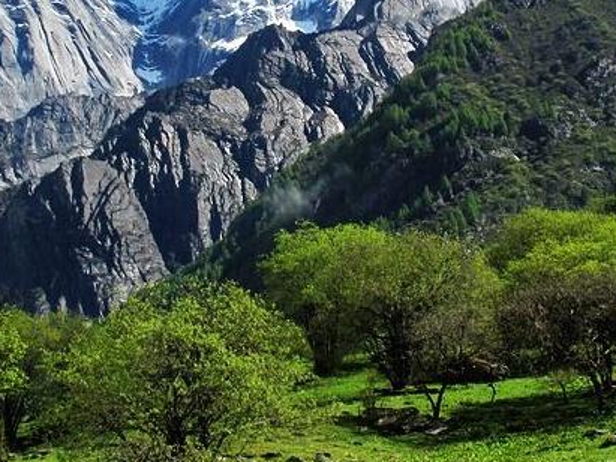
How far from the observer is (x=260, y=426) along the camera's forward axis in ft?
137

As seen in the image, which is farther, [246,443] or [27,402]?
[27,402]

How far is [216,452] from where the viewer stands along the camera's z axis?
39.4m

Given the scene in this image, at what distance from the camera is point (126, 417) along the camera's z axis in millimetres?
40478

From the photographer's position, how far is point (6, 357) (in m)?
46.3

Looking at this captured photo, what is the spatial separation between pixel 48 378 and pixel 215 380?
29.0m

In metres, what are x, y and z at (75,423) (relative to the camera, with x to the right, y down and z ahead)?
(-8.40, 6.94, 43.60)

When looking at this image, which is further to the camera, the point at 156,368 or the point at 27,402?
the point at 27,402

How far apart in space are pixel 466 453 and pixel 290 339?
1153 cm

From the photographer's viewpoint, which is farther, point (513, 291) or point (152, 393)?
point (513, 291)

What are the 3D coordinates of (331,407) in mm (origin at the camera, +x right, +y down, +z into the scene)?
(1397, 10165, 69604)

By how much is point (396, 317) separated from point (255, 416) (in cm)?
3525

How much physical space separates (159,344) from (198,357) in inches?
54.7

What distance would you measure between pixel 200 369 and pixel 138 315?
1081 centimetres

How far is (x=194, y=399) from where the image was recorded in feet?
131

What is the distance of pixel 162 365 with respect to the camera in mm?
40171

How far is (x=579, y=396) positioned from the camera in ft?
218

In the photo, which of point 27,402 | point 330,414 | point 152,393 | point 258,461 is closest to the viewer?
point 152,393

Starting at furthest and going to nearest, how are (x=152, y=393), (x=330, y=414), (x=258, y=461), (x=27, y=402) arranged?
1. (x=27, y=402)
2. (x=330, y=414)
3. (x=258, y=461)
4. (x=152, y=393)

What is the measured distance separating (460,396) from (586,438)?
1756 cm

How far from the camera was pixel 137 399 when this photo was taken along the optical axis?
4033 centimetres

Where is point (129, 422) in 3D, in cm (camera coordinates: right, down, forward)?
(-598, 639, 4046)

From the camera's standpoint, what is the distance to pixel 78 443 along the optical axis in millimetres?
43585
